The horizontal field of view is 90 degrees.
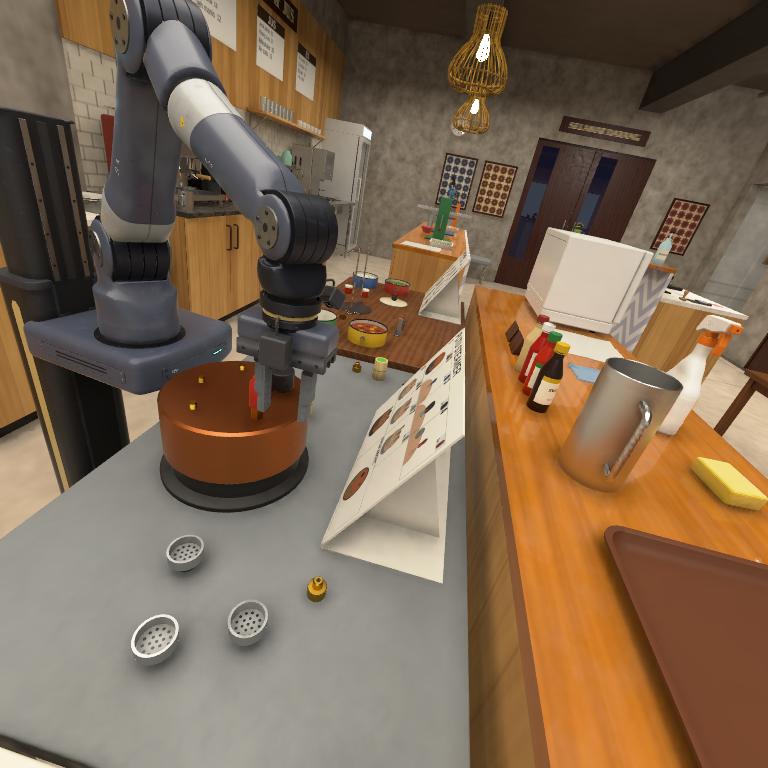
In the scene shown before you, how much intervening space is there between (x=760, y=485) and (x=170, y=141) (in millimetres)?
1216

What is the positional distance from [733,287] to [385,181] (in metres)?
6.126

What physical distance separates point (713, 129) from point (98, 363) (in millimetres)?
8069

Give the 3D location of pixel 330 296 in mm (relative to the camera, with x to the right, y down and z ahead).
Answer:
(-70, -114, 493)

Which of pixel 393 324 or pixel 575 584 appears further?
pixel 393 324

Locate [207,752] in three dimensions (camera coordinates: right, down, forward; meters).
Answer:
(-0.170, 0.355, 0.366)

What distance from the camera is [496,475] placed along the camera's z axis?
0.682 meters

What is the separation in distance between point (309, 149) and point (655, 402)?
17.597 feet

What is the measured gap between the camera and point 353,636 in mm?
481

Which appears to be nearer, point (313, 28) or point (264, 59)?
point (264, 59)

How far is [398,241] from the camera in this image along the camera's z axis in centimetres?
296.4

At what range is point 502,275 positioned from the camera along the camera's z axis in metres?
6.919

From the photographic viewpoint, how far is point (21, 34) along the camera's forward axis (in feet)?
6.158

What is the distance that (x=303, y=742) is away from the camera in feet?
1.262

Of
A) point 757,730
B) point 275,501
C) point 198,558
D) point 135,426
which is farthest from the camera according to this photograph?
point 135,426

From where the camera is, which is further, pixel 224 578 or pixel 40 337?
pixel 40 337

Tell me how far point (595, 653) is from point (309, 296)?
19.04 inches

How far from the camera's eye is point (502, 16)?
2.494 meters

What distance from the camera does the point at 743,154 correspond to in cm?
559.0

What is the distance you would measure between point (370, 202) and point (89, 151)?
5.045 meters

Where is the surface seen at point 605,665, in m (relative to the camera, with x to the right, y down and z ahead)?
(0.226, 0.287, 0.387)

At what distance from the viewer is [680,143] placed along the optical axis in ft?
18.583

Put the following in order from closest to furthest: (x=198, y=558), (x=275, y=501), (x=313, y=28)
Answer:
(x=198, y=558) < (x=275, y=501) < (x=313, y=28)
